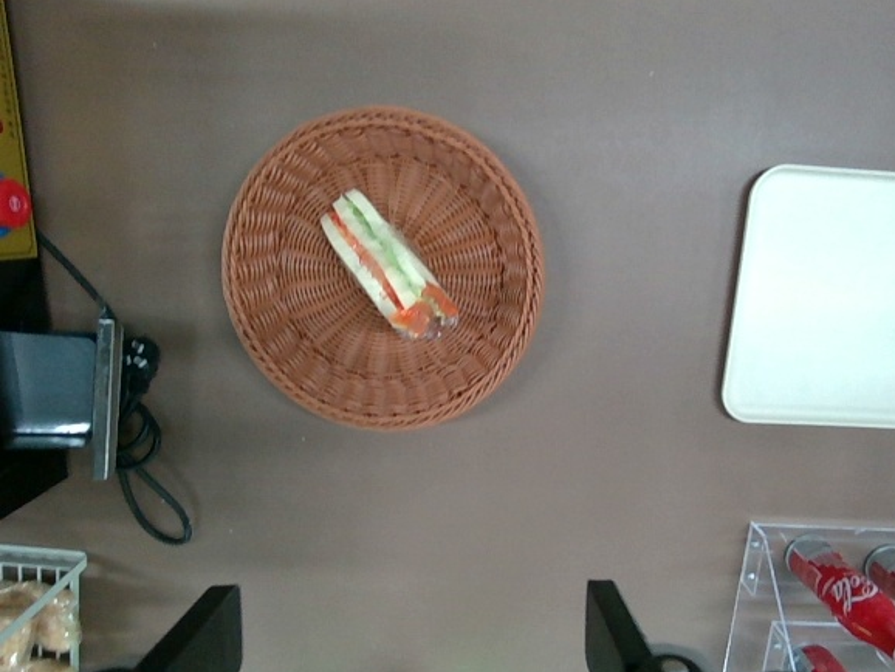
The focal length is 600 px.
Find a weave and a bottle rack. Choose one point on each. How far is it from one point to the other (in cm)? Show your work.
Weave: at (308, 330), depth ≈ 59.9 cm
Bottle rack: at (867, 624), depth ≈ 57.3 cm
Difference in the image plane ≈ 61.4 cm
Depth difference = 59.9 − 57.3 = 2.6 cm
Distance = √(difference in the image plane² + depth difference²) = √(61.4² + 2.6²) = 61.5 cm
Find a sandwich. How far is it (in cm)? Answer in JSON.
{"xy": [387, 264], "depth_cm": 49.6}
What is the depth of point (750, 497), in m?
0.67
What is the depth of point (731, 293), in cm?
62.0
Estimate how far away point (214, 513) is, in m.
0.65
